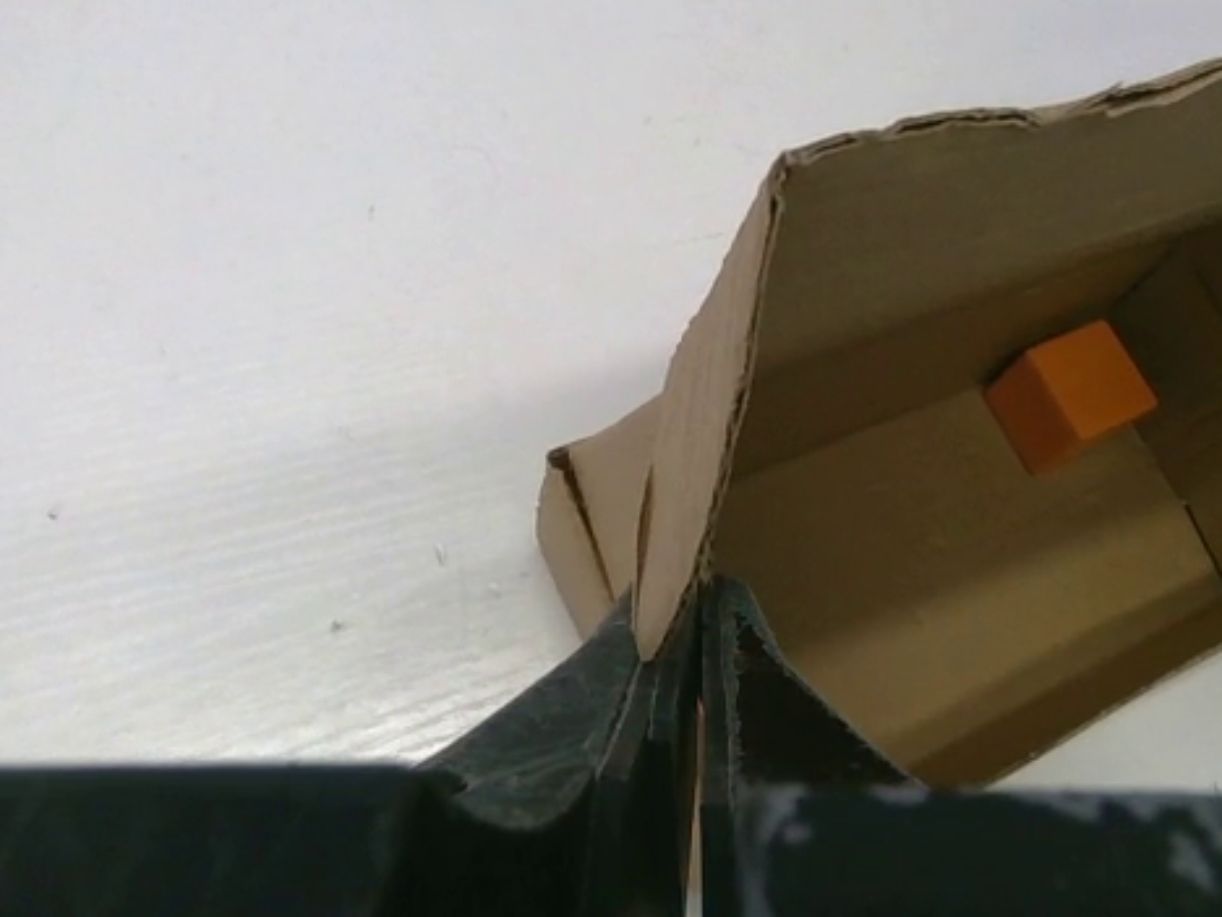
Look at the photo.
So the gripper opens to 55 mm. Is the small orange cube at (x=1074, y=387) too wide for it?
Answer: No.
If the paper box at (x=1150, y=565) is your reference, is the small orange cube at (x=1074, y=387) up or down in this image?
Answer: Up.
